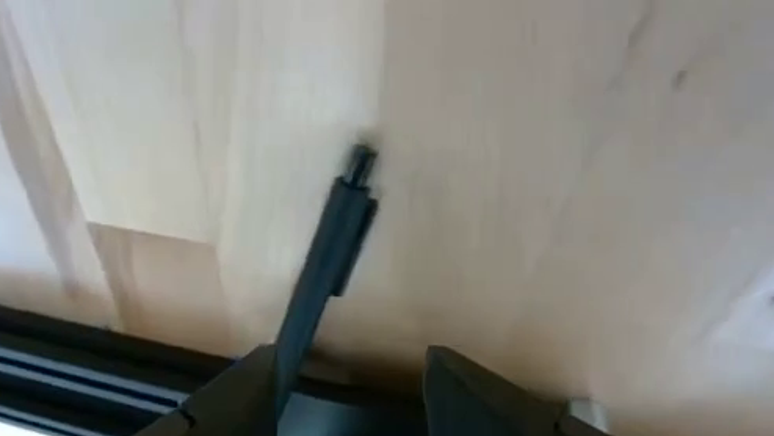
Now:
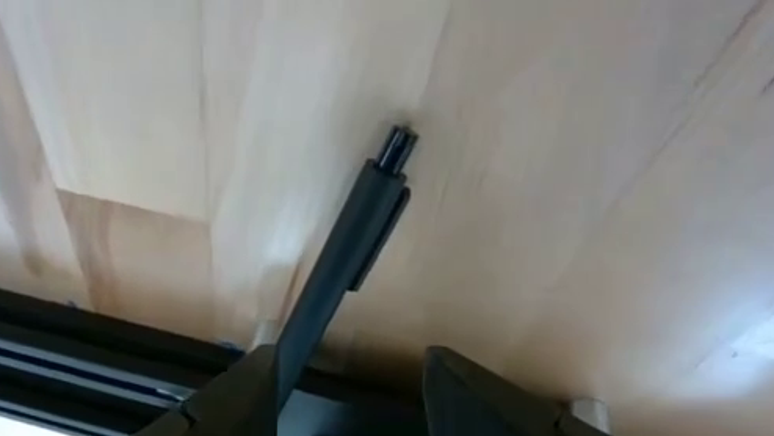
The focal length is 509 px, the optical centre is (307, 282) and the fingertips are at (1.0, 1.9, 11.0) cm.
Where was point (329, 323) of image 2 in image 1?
[318, 326]
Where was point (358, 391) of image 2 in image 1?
[365, 397]
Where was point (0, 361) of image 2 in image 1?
[42, 379]
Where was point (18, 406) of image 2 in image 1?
[58, 423]
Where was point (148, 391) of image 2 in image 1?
[172, 403]
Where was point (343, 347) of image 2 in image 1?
[345, 355]
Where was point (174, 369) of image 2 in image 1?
[195, 382]
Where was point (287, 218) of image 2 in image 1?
[280, 237]
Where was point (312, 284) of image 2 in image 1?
[300, 292]
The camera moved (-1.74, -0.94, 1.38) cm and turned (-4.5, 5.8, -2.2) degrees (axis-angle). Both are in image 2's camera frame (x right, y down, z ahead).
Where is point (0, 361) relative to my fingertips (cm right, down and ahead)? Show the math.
Same point in image 1: (42, 379)
Lens distortion: small
Without the rotation = (42, 379) rotated by (4.5, -5.8, 2.2) degrees = (-27, 331)
Parallax in y = 331 - 361 = -30 px
Pixels from centre = 331 - 282 = 49 px
Depth = (focal length * move down - pixels from centre * move ahead) / parallax = (509 * (-0.94) - 49 * 1.38) / (-30) = (-478.46 - 67.62) / (-30) = -546.08 / (-30) = 18.2 cm
Right of the camera = (x - centre x) * depth / focal length = (0 - 307) * 18.2 / 509 = -11.0 cm
Down from the camera = (y - centre y) * depth / focal length = (361 - 282) * 18.2 / 509 = 2.8 cm
Offset = (right, down, depth) - fingertips = (-11.0, 2.8, 18.2) - (1.0, 1.9, 11.0) = (-12.0, 0.9, 7.2) cm
Between the fingers? no
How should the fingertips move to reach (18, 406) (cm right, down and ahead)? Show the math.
Same point in image 1: (58, 423)
Lens distortion: small
Without the rotation = (58, 423) rotated by (4.5, -5.8, 2.2) degrees = (-9, 377)
Parallax in y = 377 - 406 = -29 px
Pixels from centre = 377 - 282 = 95 px
Depth = (focal length * move down - pixels from centre * move ahead) / parallax = (509 * (-0.94) - 95 * 1.38) / (-29) = (-478.46 - 131.1) / (-29) = -609.56 / (-29) = 21.0 cm
Right of the camera: about -12.1 cm
Down from the camera: about 5.2 cm
Offset = (right, down, depth) - fingertips = (-12.1, 5.2, 21.0) - (1.0, 1.9, 11.0) = (-13.1, 3.3, 10.0) cm
Between the fingers? no
